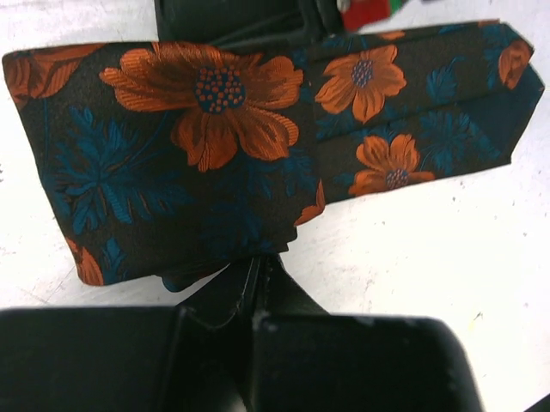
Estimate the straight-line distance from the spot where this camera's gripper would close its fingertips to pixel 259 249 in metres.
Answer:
0.032

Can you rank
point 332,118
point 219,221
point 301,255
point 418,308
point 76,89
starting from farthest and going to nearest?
1. point 418,308
2. point 301,255
3. point 332,118
4. point 219,221
5. point 76,89

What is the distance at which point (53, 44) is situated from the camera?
113 mm

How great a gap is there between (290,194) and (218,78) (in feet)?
0.147

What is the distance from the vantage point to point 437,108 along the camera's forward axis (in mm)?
157

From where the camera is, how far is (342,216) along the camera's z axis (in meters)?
0.166

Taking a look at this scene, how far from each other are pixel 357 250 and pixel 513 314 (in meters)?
0.145

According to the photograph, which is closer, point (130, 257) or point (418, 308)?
point (130, 257)

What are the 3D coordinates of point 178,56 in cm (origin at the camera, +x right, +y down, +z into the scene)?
(-2.6, -4.2, 9.1)

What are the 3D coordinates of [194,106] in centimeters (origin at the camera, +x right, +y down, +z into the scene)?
(-2.3, -3.0, 9.7)

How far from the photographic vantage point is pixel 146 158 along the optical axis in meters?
0.094

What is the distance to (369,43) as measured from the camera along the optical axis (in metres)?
0.143

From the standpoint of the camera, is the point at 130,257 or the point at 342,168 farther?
the point at 342,168

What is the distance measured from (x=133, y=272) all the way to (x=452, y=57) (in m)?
0.164

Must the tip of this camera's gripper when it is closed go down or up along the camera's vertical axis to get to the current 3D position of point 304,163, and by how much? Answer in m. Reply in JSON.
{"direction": "up", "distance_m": 0.034}

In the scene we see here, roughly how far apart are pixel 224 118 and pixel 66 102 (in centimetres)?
4.2

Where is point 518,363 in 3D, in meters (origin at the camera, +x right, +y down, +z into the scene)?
(0.179, 0.112, 0.243)

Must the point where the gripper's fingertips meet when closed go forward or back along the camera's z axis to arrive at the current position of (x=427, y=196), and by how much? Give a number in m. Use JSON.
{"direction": "forward", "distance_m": 0.034}

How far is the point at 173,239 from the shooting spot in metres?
0.103

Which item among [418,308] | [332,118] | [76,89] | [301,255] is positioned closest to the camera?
[76,89]

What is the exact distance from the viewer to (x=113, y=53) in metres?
0.085

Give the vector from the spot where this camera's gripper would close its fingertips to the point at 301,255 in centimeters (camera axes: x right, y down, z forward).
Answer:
(1.8, 0.5, 1.2)

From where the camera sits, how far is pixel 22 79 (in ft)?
0.271

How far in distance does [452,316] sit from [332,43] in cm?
17.5

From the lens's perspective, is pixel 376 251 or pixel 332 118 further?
pixel 376 251

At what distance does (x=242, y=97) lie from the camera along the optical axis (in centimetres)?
10.4

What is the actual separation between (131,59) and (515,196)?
0.740 feet
